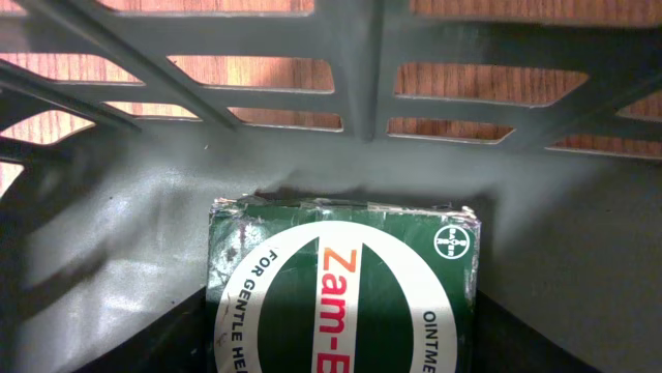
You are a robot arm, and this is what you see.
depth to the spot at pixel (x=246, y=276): 8.2cm
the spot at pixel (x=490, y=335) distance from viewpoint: 7.2cm
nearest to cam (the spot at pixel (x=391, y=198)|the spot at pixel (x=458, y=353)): the spot at pixel (x=458, y=353)
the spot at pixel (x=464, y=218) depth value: 7.9cm
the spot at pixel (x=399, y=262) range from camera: 8.0cm
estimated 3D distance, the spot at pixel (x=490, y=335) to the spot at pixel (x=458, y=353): 1.0cm
